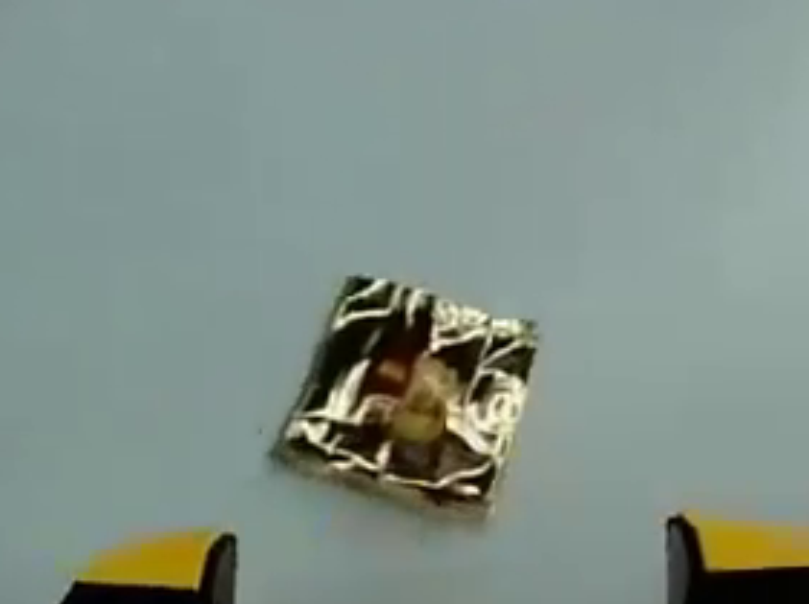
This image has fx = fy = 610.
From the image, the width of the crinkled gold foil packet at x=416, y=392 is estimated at 0.060 metres.
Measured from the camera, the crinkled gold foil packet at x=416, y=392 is 0.168 metres away.
